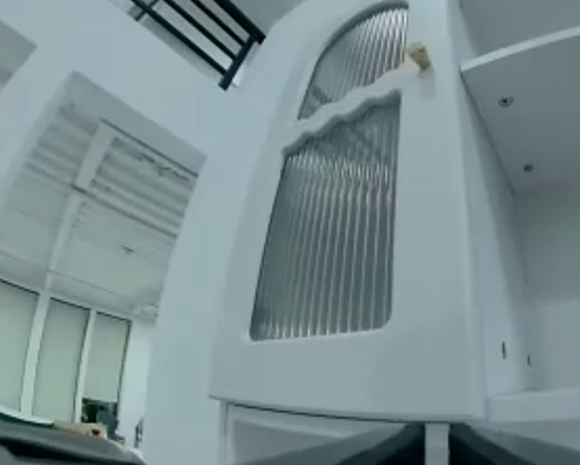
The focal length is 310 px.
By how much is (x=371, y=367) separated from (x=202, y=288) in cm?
104.1

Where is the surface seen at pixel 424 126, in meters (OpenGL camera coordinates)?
(0.112, 0.098, -0.262)

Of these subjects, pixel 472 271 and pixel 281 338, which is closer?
pixel 472 271

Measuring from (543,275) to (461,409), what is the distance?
307mm

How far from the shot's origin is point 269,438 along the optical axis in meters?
0.34

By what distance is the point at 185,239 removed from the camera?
1569 mm

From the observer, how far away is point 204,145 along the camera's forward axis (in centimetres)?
187.2

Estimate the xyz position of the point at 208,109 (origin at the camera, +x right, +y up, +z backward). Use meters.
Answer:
(-0.497, 0.696, -1.939)

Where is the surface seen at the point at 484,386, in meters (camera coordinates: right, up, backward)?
(0.111, -0.096, -0.153)

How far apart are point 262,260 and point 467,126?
259 millimetres

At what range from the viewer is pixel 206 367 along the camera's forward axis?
944 millimetres

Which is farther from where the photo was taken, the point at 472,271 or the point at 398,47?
the point at 398,47

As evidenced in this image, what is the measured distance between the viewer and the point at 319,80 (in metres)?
0.50

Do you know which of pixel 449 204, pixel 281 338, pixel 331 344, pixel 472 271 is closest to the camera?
pixel 472 271

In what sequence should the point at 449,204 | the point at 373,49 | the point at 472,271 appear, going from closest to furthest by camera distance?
the point at 472,271 < the point at 449,204 < the point at 373,49

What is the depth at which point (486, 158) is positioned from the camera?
11.35 inches

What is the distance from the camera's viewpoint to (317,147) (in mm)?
400

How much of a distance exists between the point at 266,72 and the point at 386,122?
69.56 inches

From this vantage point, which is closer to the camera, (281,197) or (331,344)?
(331,344)

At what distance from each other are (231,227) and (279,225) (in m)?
0.81

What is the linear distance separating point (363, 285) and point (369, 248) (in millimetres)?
33

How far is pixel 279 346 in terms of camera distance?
28.7 cm

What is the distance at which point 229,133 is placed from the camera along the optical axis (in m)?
1.79
